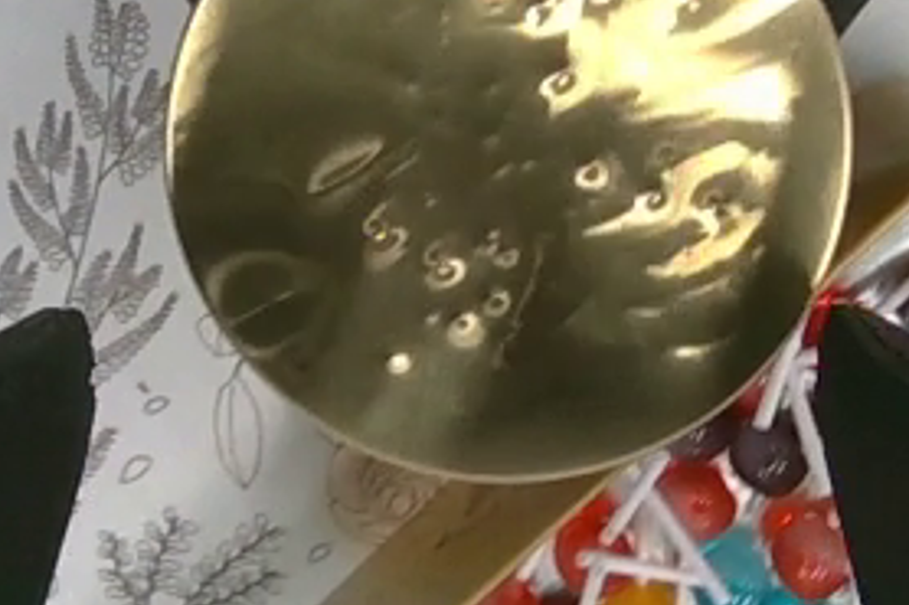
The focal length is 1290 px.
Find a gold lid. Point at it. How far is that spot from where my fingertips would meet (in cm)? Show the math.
Where the fingertips would meet: pixel (453, 340), depth: about 14.9 cm
Gold lid: pixel (511, 129), depth: about 15.1 cm
Forward = object depth - fingertip depth = 15.1 - 14.9 = 0.2 cm
Right of the fingertips: about 0.7 cm
Down from the fingertips: about -2.4 cm
Distance = sqrt(forward^2 + right^2 + down^2) = sqrt(0.2^2 + 0.7^2 + (-2.4)^2) = 2.5 cm
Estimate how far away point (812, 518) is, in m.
0.22
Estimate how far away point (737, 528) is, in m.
0.22
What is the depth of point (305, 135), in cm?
15.1
